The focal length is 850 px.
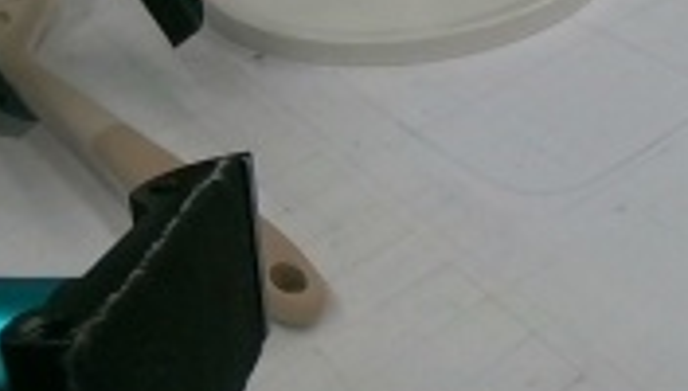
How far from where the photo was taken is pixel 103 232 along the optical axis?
30.3cm

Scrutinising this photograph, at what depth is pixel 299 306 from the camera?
9.65 inches

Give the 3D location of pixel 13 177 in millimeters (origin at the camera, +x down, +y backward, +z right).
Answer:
(-7, -339, -119)

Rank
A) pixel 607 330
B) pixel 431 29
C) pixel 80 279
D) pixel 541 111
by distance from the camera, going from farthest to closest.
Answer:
pixel 431 29
pixel 541 111
pixel 607 330
pixel 80 279

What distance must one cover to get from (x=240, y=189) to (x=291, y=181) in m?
0.207

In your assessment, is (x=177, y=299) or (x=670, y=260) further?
(x=670, y=260)

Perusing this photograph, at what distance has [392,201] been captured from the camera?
28.8 centimetres

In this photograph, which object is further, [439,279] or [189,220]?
[439,279]

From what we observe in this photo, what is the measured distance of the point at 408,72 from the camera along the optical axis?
13.72 inches

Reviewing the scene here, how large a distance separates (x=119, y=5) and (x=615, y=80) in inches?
9.84

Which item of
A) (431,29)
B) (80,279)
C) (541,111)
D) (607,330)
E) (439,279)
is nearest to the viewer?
(80,279)

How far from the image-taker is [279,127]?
1.097 feet

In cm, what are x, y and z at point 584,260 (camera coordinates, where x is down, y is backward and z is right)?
(2.0, -25.0, 7.3)

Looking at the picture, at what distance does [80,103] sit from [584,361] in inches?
8.47

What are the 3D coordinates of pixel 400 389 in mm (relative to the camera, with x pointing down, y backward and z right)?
(51, -229, 16)

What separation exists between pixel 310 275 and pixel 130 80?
6.68 inches

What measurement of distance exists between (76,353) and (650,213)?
0.738ft

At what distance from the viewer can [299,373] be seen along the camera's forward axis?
0.240m

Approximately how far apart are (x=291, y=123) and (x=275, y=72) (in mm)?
40

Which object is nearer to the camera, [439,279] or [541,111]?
[439,279]

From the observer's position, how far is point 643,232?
0.831 ft

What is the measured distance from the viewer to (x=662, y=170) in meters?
0.274

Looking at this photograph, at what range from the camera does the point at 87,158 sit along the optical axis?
12.86 inches
